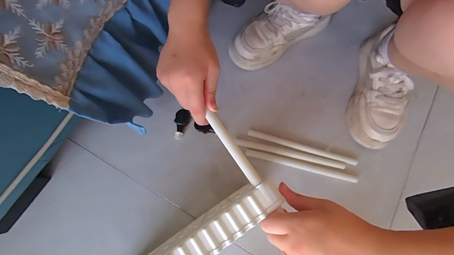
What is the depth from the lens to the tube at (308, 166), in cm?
46.0
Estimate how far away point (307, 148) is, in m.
0.46
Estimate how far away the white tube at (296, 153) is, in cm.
46.5
